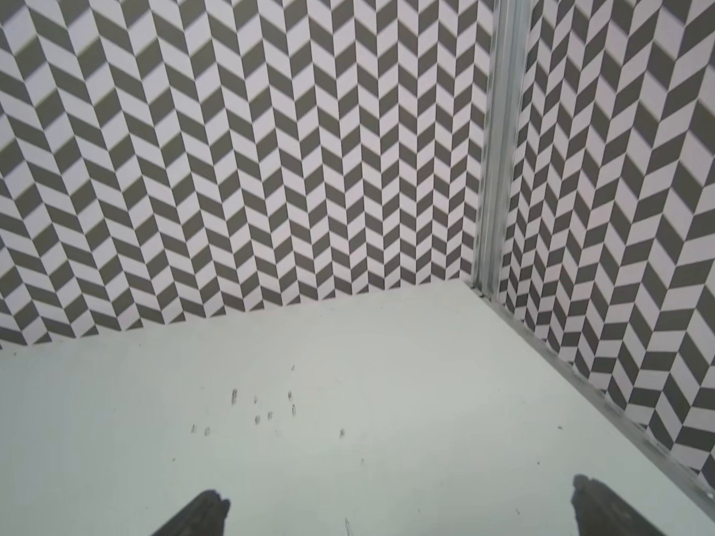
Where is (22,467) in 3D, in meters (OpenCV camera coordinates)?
(-0.262, 0.147, 0.287)

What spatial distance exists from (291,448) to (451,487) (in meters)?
0.128

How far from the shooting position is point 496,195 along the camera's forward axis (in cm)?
51.2

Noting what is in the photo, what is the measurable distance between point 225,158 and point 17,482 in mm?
333

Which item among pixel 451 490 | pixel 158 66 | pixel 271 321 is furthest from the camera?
pixel 271 321

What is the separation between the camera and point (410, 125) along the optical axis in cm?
47.4

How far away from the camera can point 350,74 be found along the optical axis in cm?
43.9

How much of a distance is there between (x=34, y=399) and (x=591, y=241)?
59.0cm

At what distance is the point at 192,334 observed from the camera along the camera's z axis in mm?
457

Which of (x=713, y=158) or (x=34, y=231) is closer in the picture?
(x=713, y=158)

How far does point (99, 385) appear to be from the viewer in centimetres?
37.7

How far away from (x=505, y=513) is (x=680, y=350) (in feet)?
0.681

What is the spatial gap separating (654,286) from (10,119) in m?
0.635

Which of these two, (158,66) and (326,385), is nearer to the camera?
(326,385)

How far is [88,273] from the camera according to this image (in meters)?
0.450

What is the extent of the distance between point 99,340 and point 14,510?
23.0cm

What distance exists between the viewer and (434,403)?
1.048 feet

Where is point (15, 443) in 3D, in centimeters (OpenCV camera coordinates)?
(-28.8, 14.0, 31.1)

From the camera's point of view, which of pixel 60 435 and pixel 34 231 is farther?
pixel 34 231

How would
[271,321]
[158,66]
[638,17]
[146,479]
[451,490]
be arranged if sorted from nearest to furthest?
[451,490] < [146,479] < [638,17] < [158,66] < [271,321]

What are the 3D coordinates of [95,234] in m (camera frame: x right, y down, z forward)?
(-0.303, -0.034, 0.439)

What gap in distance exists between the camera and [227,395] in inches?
13.61

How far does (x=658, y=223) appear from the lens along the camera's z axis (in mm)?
296
